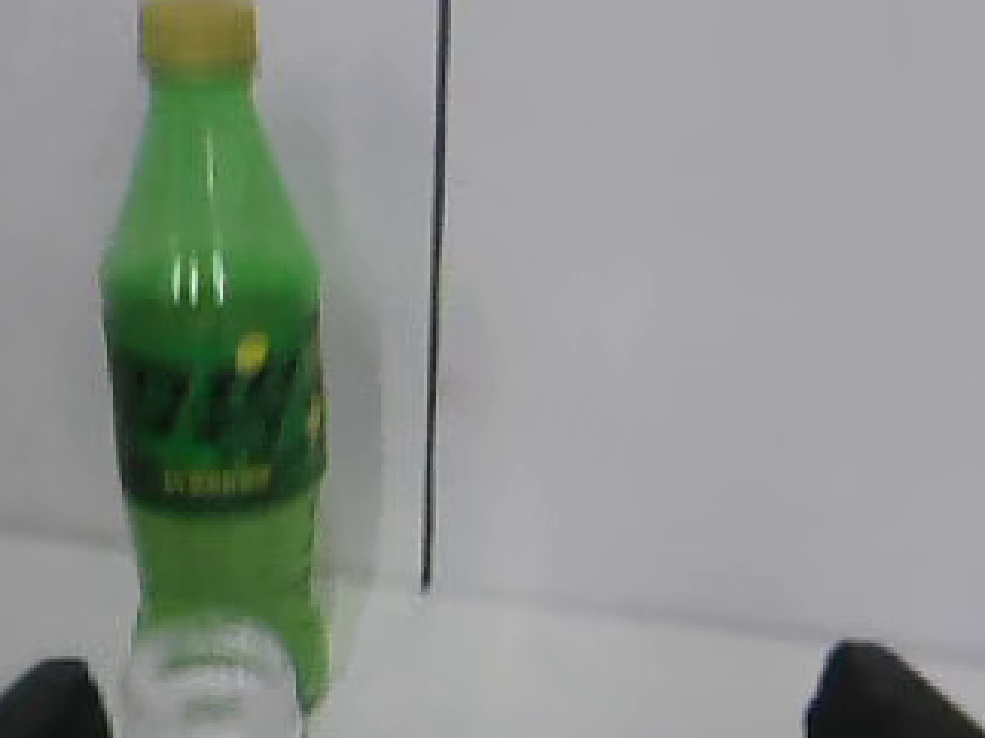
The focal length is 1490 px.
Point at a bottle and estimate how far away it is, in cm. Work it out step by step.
Position in the image: (211, 288)
Edge pixels: (108, 355), (318, 345)
Apparent size = √((318 − 108)² + (355 − 345)²) = 210 px
Actual size ≈ 5.4 cm
Depth = focal length × actual size ÷ apparent size = 1490 × 5.4 ÷ 210 = 38.3 cm
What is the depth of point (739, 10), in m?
0.411
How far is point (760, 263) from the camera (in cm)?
44.6
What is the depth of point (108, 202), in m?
0.475
